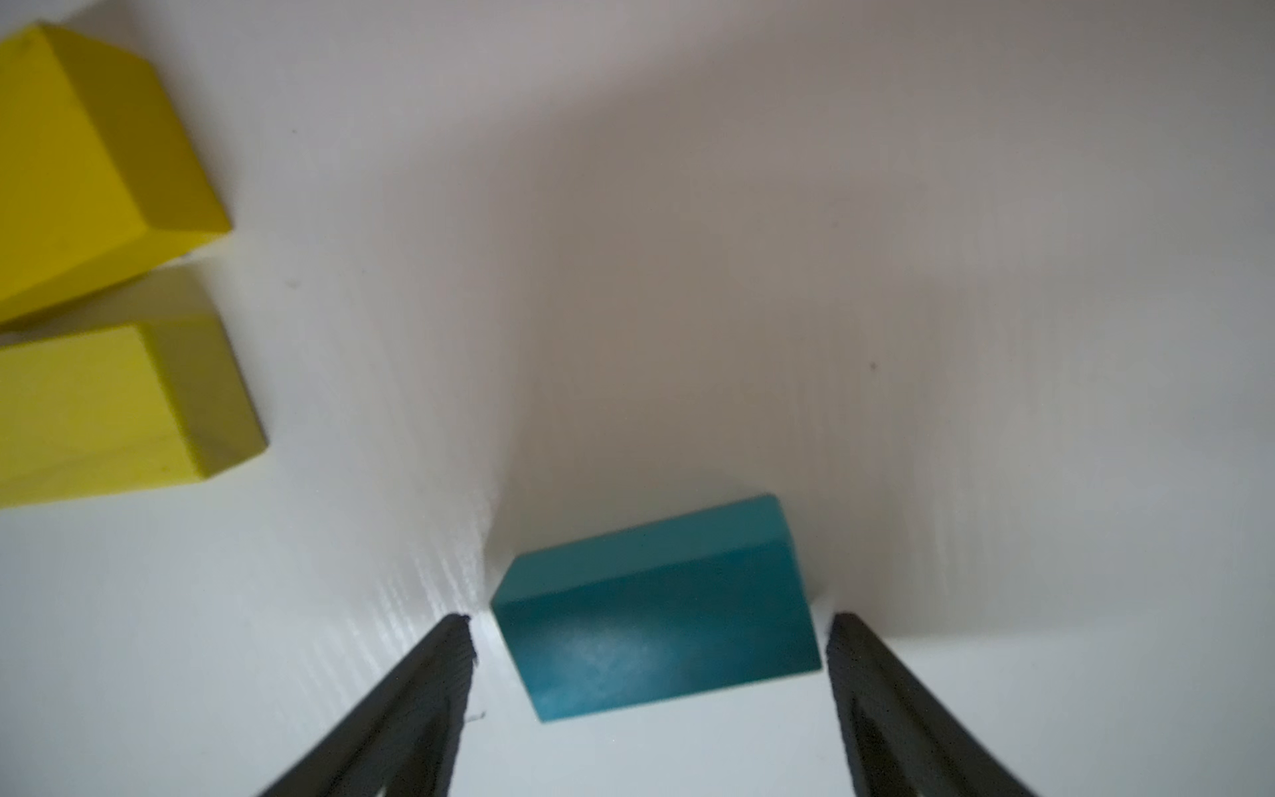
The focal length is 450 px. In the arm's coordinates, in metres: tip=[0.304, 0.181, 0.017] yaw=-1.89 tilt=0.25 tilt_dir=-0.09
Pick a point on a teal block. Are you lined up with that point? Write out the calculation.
Teal block: pixel (655, 608)
Going straight down, the gripper lands at: (643, 649)
Gap right in the image ≈ 0.003 m
Gap up in the image ≈ 0.015 m
Image right, in the arm's axes = (cos(yaw), sin(yaw)) = (cos(-1.89), sin(-1.89)) = (-0.314, -0.949)
Image up, in the arm's axes = (-sin(yaw), cos(yaw)) = (0.949, -0.314)
Move = gap right × image right + gap up × image up = 0.003 × (-0.314, -0.949) + 0.015 × (0.949, -0.314) = (0.013, -0.008) m
Goal = tip + move = (0.304, 0.181) + (0.013, -0.008) = (0.317, 0.173) m
Distance to move = √(0.013² + (-0.008)²) = 0.015 m
Lined up (within 0.02 m)? 0.015 < 0.02, so yes
